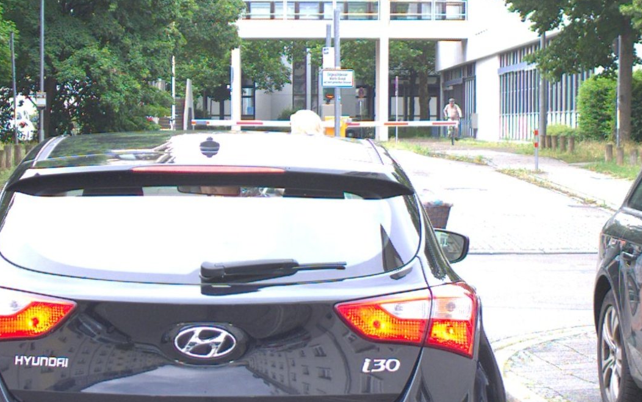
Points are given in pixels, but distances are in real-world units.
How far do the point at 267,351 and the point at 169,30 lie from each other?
5453 cm

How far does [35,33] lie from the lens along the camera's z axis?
190ft

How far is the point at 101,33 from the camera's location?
5783 centimetres

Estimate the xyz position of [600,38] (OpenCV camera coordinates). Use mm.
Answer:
(7230, -4178, 54302)

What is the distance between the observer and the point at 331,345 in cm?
569

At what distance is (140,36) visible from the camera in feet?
194

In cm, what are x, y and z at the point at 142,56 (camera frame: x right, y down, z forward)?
(-502, -404, 5875)

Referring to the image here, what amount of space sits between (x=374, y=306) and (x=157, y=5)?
182 ft

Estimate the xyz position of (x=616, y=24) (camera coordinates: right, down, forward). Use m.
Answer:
(7.46, -4.43, 53.02)

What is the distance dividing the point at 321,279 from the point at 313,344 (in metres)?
0.66

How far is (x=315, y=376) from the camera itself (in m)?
5.64

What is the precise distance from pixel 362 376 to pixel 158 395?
555 mm

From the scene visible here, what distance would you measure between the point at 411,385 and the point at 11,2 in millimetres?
52346

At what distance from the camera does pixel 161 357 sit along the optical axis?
565 cm

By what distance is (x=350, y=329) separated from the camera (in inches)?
226

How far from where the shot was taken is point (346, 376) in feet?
18.4

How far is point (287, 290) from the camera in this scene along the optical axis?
18.9 feet

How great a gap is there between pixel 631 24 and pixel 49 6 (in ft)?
52.5
